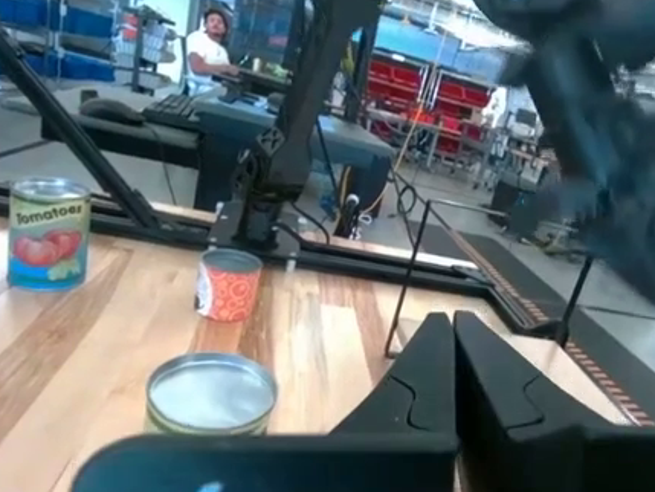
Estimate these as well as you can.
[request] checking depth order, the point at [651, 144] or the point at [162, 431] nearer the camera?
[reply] point at [162, 431]
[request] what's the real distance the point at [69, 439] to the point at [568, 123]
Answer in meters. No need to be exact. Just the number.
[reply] 0.41
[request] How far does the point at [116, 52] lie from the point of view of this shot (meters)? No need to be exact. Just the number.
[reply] 4.42
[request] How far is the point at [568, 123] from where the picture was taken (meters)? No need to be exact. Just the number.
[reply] 0.33
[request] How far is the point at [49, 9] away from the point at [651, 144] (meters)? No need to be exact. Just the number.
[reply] 4.91
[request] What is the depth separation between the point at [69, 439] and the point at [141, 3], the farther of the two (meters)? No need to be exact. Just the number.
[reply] 3.97
